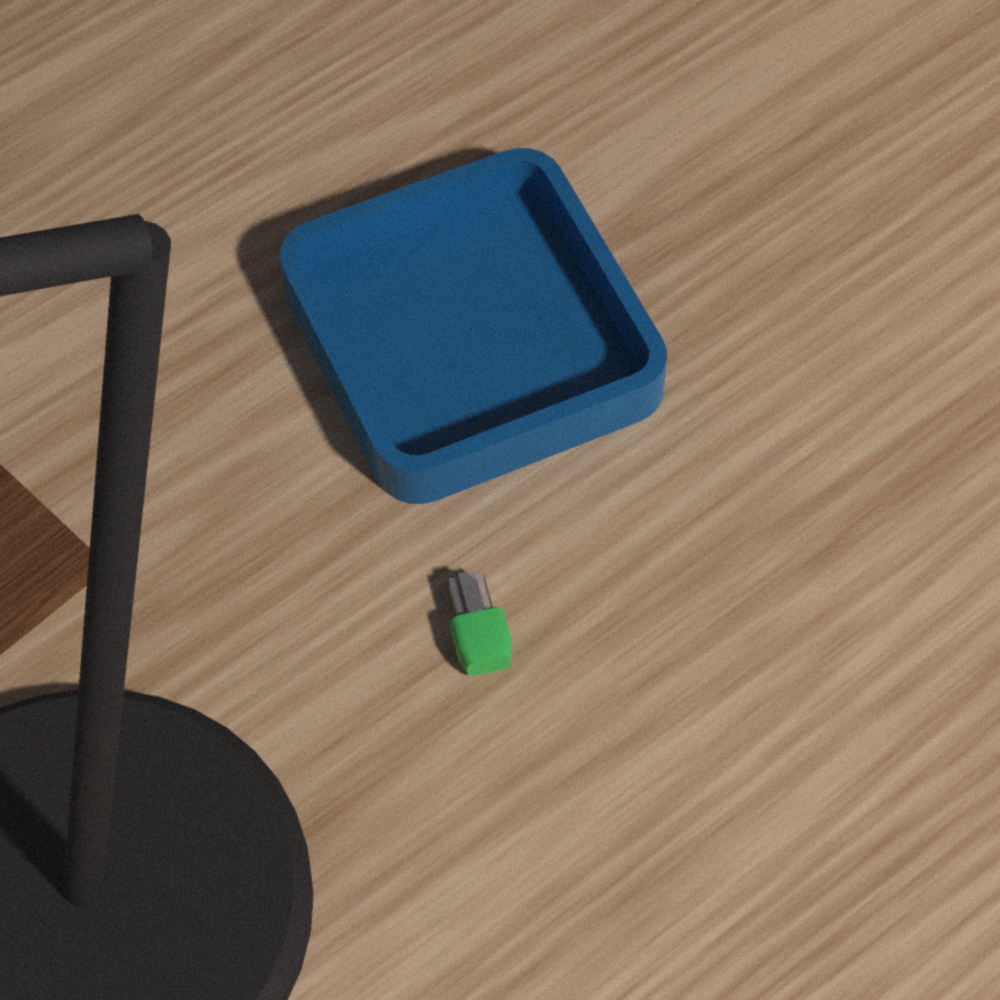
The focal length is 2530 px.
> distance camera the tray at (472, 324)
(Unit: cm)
About 88.2 centimeters.
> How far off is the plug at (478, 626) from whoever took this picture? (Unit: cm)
The depth is 81.0 centimeters.
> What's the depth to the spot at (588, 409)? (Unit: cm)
About 84.3 centimeters from the camera.
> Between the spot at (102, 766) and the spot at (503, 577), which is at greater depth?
I'd go with the spot at (503, 577).
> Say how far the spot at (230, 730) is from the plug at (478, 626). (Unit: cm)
~8.6 centimeters
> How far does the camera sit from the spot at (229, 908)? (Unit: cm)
Estimated at 75.4 centimeters.
